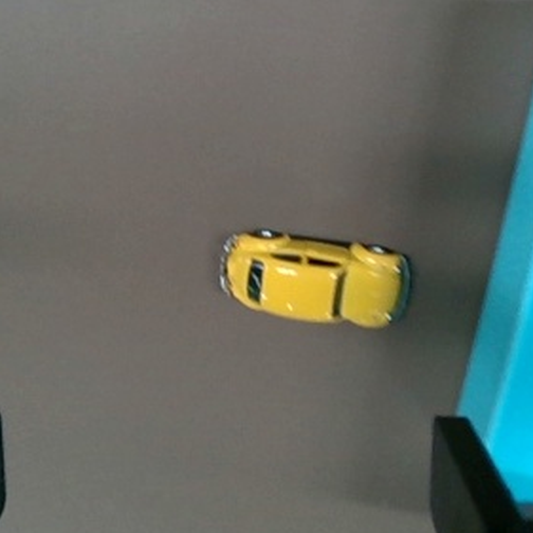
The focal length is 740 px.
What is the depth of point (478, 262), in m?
0.448
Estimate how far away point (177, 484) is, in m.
0.499
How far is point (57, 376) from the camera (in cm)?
48.9
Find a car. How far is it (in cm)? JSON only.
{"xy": [313, 279], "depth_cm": 42.3}
